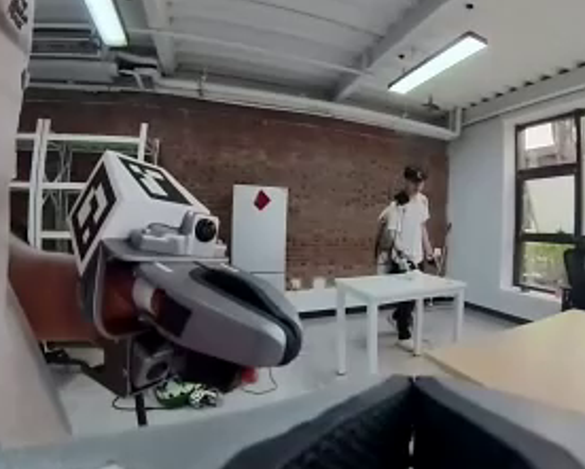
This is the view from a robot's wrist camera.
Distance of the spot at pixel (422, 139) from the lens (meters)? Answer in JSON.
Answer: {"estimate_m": 4.429}
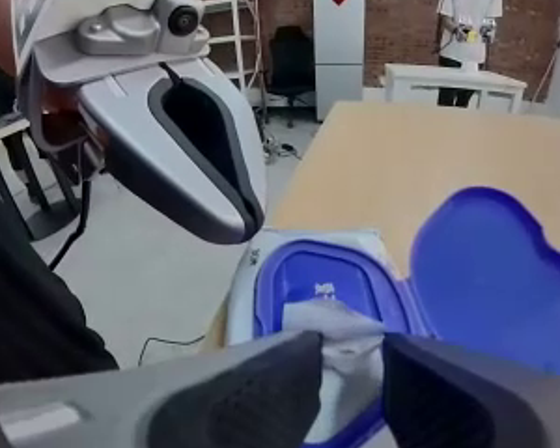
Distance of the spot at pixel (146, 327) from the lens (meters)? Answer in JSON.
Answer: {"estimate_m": 1.286}
